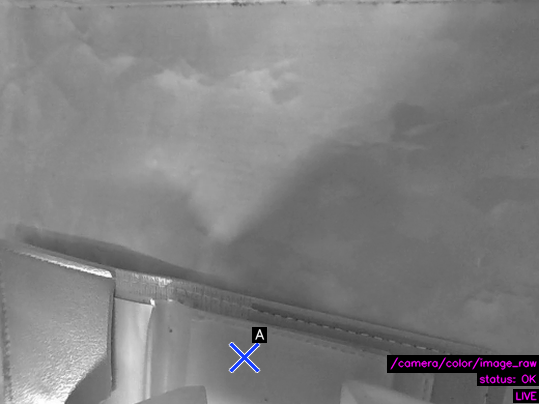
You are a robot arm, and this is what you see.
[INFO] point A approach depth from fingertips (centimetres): 1.6
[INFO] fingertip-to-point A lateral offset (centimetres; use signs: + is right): -0.8
